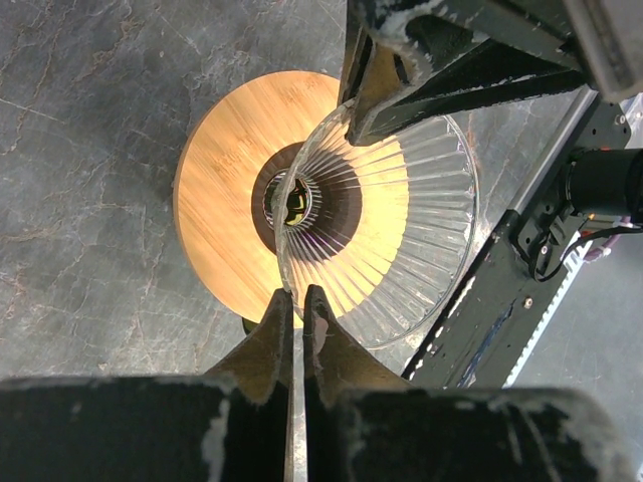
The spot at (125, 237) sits 254 millimeters from the camera.
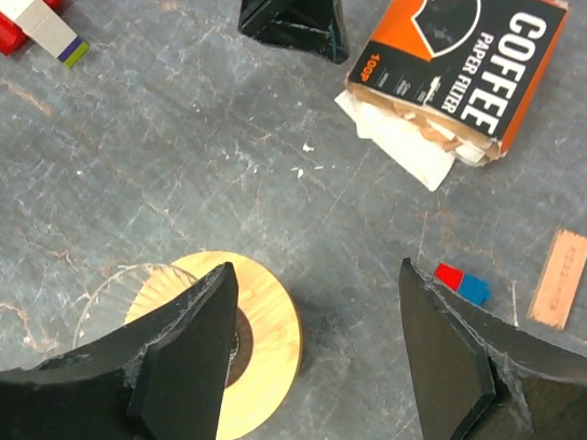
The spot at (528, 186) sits 377 millimeters from the camera.
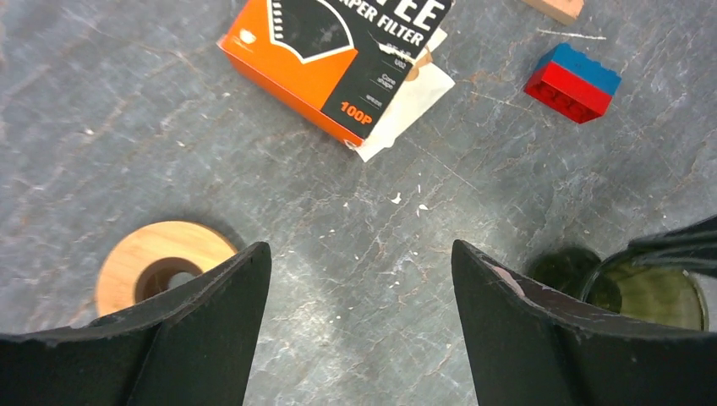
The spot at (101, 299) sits 291 millimeters from the camera.
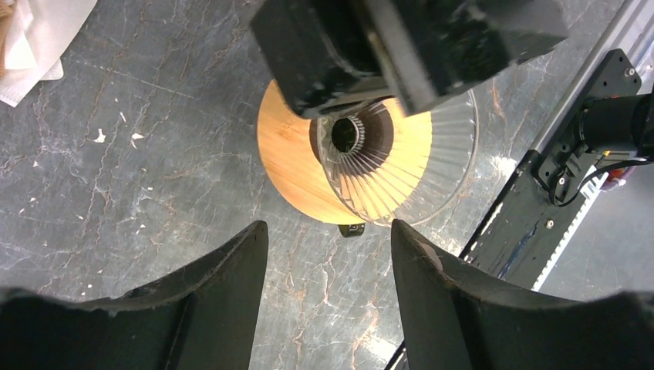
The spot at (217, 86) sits 276 millimeters from the camera.
